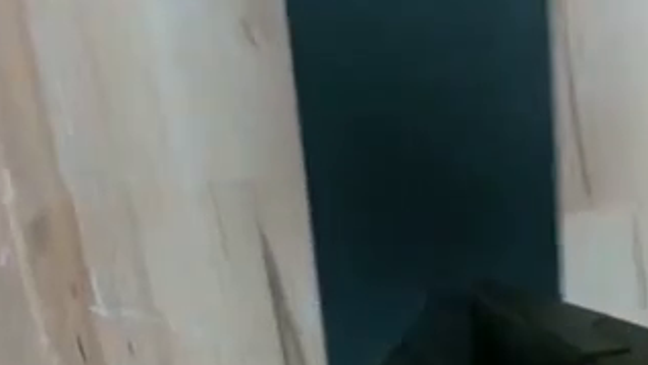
[request] What's the camera's distance to the point at <145, 270>, in centimetres?
[reply] 19 centimetres
[request] Judging from the image, how far is the point at <145, 270> from the point at <255, 78>, in centimetres?
[reply] 6 centimetres
[request] So is the point at <196, 310> further from the camera than 40 centimetres, would you say?
[reply] No
[request] how far away is the point at <182, 174> from the camera in this shot
Give it in centimetres.
[reply] 19 centimetres
[request] Not the pixel distance, the real one: how far is the point at <196, 310> from the point at <15, 117>, in centimetres?
[reply] 7 centimetres
[request] Please tell me the depth of the point at <235, 80> as seen from the camera. Give it in centimetres.
[reply] 18 centimetres
[request] Give the 3D distance separating the point at <182, 174> and the point at <180, 96>. Give it in centimetres.
[reply] 2 centimetres
